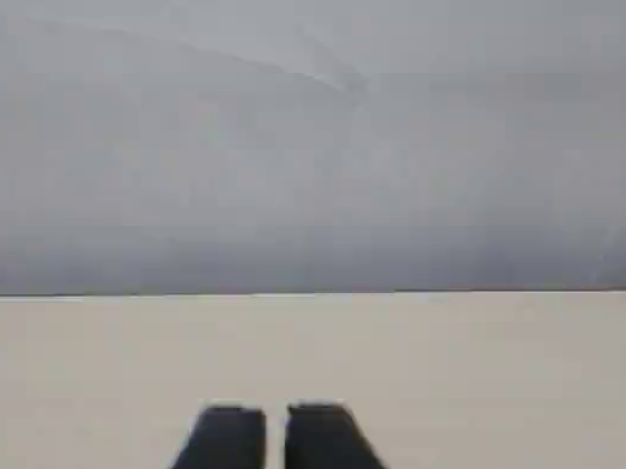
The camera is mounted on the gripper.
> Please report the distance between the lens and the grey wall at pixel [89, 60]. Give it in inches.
26.7 in
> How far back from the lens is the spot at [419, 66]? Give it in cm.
69.0 cm
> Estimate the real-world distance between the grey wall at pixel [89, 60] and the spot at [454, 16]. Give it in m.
0.232 m
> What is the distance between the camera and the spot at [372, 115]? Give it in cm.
70.1 cm
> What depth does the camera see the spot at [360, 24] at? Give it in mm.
678 mm
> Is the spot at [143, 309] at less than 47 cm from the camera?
no
